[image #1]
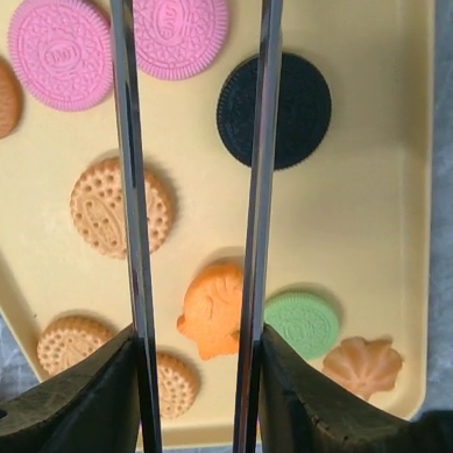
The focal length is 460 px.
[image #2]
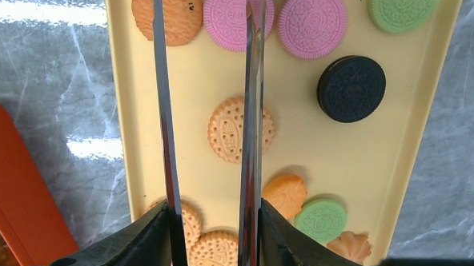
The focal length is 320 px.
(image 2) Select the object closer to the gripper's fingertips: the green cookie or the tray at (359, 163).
tray

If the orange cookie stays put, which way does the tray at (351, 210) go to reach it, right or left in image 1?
left

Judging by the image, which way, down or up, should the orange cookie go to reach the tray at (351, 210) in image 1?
up

